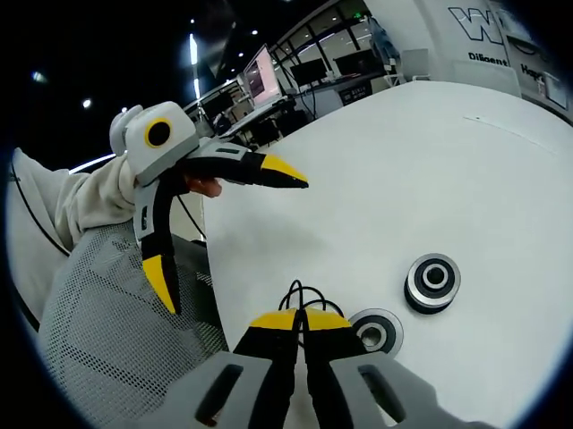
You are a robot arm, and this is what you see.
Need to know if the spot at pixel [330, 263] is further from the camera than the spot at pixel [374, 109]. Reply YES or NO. NO
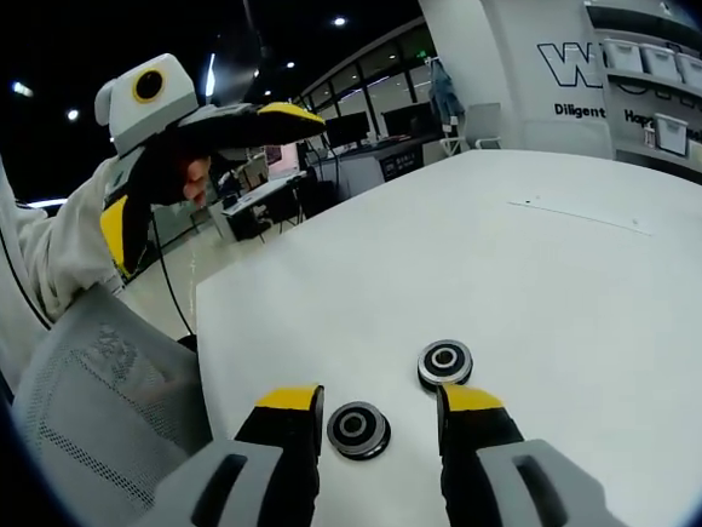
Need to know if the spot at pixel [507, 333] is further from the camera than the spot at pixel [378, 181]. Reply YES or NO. NO
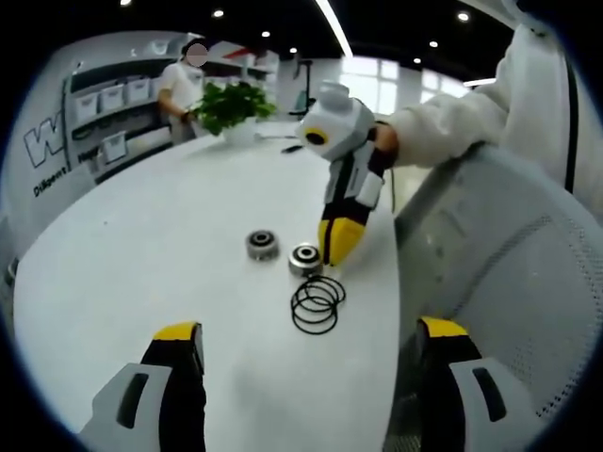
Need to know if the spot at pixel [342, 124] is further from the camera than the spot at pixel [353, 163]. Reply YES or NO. NO
